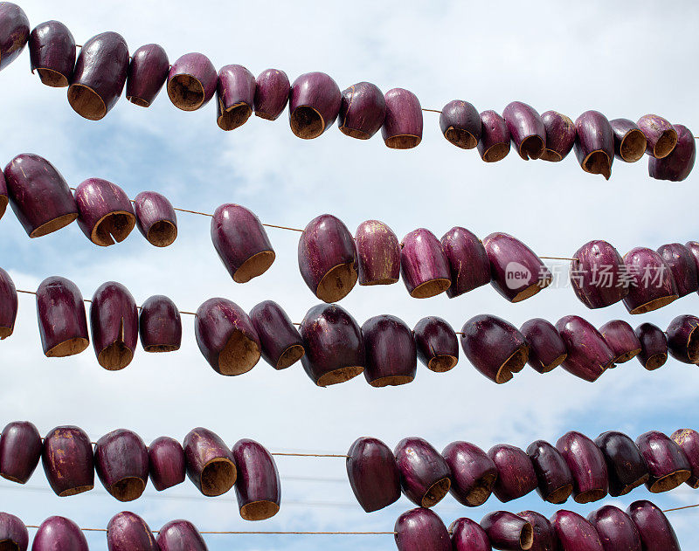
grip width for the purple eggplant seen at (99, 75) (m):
0.06
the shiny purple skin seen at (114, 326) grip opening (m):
0.06
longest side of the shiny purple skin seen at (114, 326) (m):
0.11
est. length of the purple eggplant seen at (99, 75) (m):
0.11
